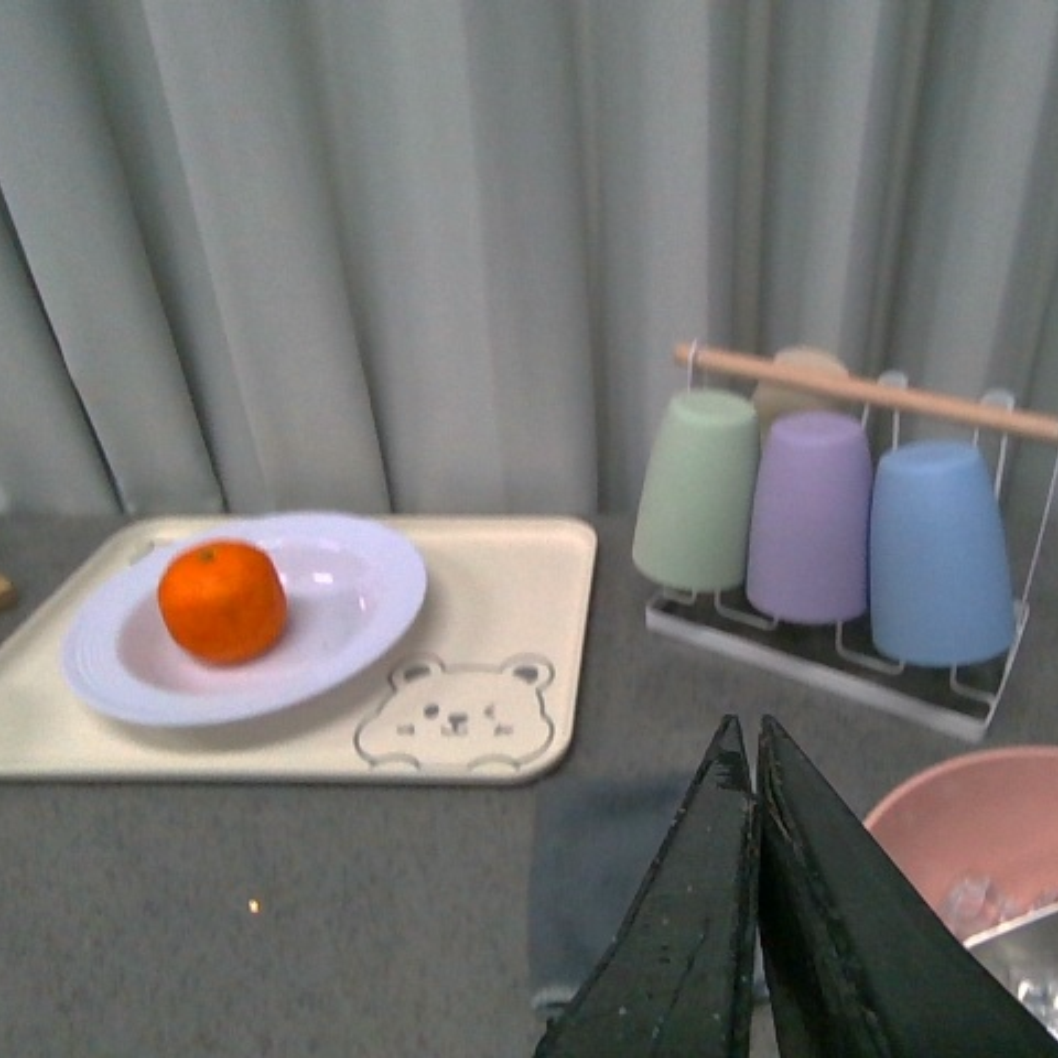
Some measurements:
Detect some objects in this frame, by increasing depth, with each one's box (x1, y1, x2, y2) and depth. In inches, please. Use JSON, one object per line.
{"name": "dark gray cloth", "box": [529, 774, 692, 1018], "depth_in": 17.5}
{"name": "blue cup", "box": [868, 441, 1016, 668], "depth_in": 18.4}
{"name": "purple cup", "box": [745, 410, 873, 626], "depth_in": 19.7}
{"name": "green cup", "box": [633, 388, 758, 593], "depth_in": 20.5}
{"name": "orange fruit", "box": [156, 540, 287, 666], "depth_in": 21.2}
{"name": "white plate", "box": [62, 514, 428, 727], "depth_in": 25.6}

